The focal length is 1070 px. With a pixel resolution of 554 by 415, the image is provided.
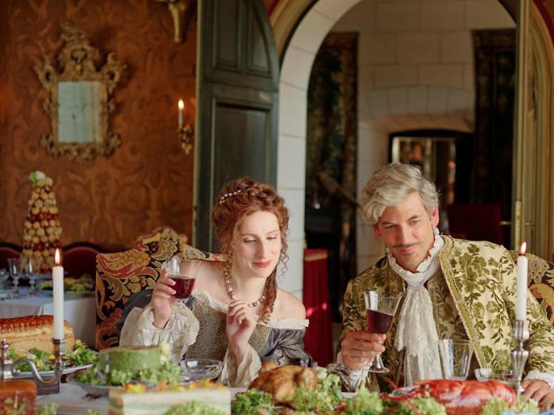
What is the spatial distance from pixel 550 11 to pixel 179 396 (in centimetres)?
528

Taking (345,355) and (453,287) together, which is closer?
(345,355)

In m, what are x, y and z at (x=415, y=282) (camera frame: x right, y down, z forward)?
(0.39, 0.21, 3.05)

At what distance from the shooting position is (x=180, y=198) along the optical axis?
739cm

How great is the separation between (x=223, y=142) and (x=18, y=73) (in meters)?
2.09

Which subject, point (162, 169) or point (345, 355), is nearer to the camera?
point (345, 355)

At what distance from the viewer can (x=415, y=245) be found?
9.78ft

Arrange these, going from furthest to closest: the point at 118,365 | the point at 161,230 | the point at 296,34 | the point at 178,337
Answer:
the point at 296,34, the point at 161,230, the point at 178,337, the point at 118,365

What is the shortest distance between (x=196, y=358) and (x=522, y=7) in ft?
11.4

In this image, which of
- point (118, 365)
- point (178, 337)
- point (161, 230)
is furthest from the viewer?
point (161, 230)

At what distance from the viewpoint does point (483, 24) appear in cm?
1080

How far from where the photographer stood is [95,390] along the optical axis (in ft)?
7.70

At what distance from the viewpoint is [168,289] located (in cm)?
263

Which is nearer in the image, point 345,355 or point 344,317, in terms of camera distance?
point 345,355

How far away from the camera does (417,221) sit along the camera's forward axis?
295cm

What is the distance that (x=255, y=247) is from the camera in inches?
117

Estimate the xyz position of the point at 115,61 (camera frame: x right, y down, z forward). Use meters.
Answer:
(-1.13, -1.02, 7.49)

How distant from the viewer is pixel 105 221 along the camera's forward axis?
7.57 m

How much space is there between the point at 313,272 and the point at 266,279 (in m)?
4.62

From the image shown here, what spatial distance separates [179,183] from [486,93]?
176 inches

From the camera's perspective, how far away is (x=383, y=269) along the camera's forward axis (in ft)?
10.4

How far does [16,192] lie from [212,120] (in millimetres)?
2091

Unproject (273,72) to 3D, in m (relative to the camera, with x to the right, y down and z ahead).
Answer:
(-0.02, -0.89, 7.06)
